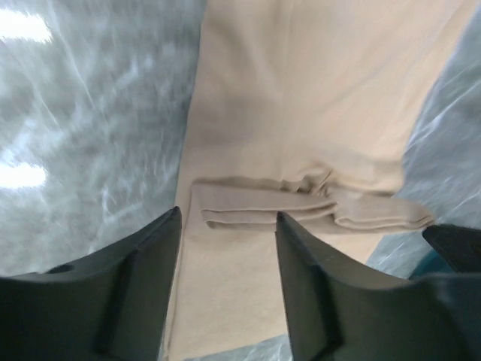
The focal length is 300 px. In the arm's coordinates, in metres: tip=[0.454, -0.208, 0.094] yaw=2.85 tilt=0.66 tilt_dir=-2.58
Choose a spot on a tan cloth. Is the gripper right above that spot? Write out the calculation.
Tan cloth: at (313, 86)
Spot straight below the gripper: (182, 168)
Gap right in the picture: about 0.110 m
Gap up in the picture: about 0.054 m
Picture right, in the arm's axes = (cos(yaw), sin(yaw)) = (cos(2.85), sin(2.85)) = (-0.958, 0.287)
Picture up, in the arm's axes = (-sin(yaw), cos(yaw)) = (-0.287, -0.958)
Move = gap right * picture right + gap up * picture up = 0.110 * (-0.958, 0.287) + 0.054 * (-0.287, -0.958) = (-0.121, -0.020) m
Goal = tip + move = (0.454, -0.208) + (-0.121, -0.020) = (0.333, -0.228) m
Length of the move = sqrt((-0.121)^2 + (-0.020)^2) = 0.123 m
Lined up (within 0.02 m)? 0.123 >= 0.02, so no
